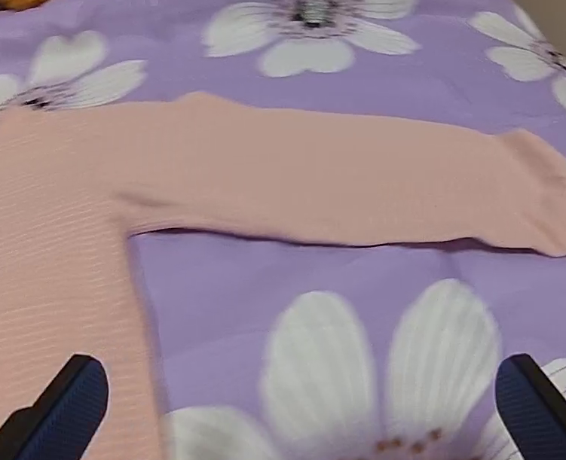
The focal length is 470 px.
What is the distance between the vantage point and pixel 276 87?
15.49 inches

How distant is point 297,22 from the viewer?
481 millimetres

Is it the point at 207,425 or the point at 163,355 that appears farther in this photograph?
the point at 163,355

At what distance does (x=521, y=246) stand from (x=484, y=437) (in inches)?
4.91

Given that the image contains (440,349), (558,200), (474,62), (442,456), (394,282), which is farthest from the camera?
(474,62)

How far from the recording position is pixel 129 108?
0.36m

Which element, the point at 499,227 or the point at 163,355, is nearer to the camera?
the point at 163,355

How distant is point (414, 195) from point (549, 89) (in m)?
0.23

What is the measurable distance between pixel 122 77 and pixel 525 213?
0.38 m

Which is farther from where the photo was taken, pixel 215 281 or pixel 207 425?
pixel 215 281

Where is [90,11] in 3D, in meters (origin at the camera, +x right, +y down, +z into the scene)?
(-0.220, -0.245, 0.450)

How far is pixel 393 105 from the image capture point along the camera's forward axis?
36.7 centimetres

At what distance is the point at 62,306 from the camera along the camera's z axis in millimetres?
237

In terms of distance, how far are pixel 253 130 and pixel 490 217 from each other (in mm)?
177

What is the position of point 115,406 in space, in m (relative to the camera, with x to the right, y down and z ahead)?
(-0.080, 0.084, 0.198)

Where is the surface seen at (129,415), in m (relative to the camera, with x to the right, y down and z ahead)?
(-0.073, 0.086, 0.196)

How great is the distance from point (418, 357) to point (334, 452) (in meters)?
0.06

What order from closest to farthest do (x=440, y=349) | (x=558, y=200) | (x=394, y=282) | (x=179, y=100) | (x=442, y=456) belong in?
(x=442, y=456) → (x=440, y=349) → (x=394, y=282) → (x=558, y=200) → (x=179, y=100)

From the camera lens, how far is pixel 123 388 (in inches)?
8.07

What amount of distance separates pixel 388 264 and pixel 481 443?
11.3 cm

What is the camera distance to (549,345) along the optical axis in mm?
212

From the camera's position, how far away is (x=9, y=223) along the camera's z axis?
282 mm

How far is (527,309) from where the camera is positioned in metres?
0.23
